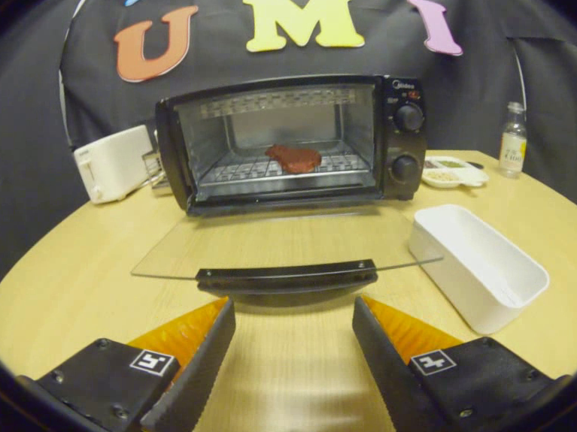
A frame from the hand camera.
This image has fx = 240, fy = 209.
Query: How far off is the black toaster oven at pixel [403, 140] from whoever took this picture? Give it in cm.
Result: 26.3 centimeters
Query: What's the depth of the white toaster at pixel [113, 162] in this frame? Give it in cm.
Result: 42.4 centimeters
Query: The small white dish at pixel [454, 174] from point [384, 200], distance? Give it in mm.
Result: 186 millimeters
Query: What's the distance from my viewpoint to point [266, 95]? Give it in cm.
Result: 28.5 centimeters
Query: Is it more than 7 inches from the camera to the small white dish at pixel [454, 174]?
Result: yep
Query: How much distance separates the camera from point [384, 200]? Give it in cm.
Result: 34.3 centimeters
